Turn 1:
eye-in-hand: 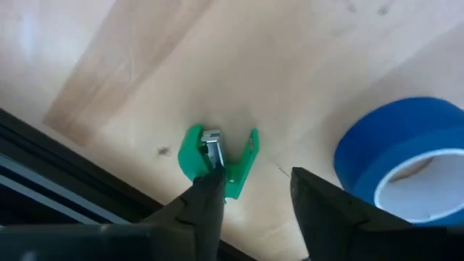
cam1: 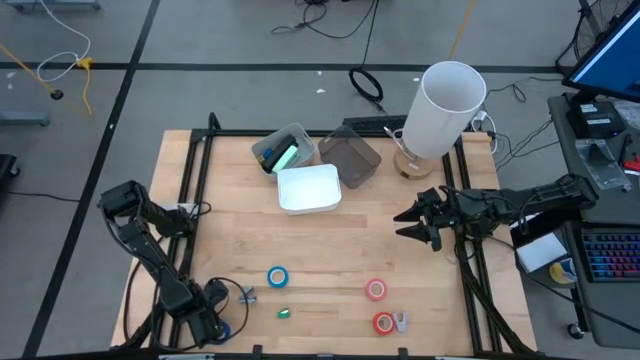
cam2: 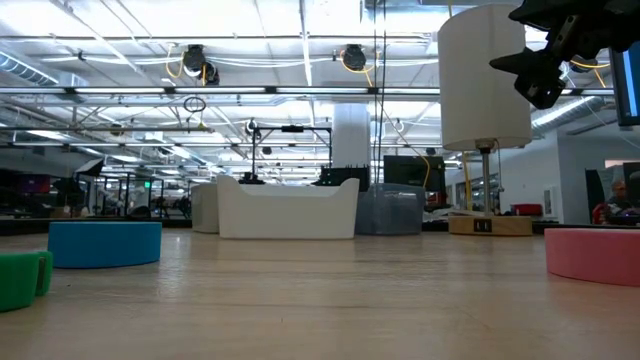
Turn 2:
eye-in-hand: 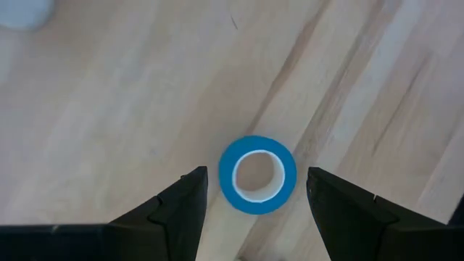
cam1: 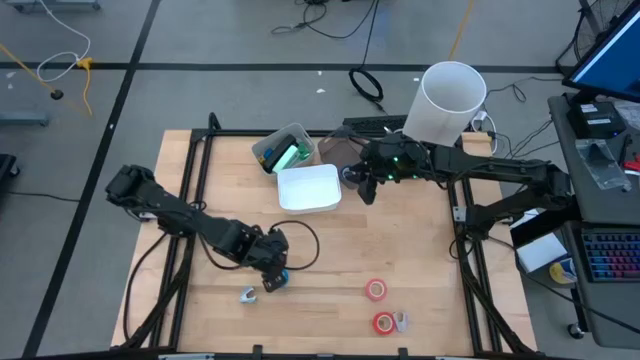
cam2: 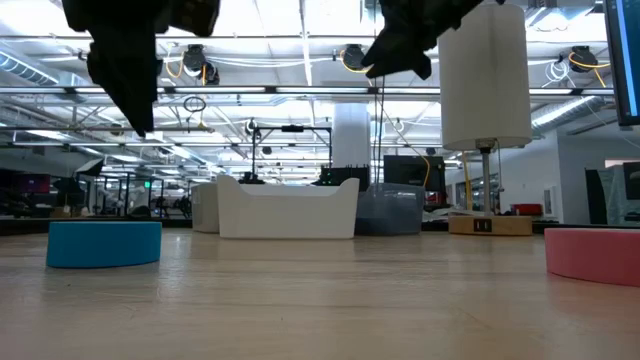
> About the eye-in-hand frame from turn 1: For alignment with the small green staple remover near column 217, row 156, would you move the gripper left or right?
Left
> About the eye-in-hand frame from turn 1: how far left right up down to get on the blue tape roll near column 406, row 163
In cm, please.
Right by 5.8 centimeters; up by 1.3 centimeters
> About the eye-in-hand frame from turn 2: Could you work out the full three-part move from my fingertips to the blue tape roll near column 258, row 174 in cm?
Right by 1.1 centimeters; down by 5.1 centimeters; forward by 8.8 centimeters
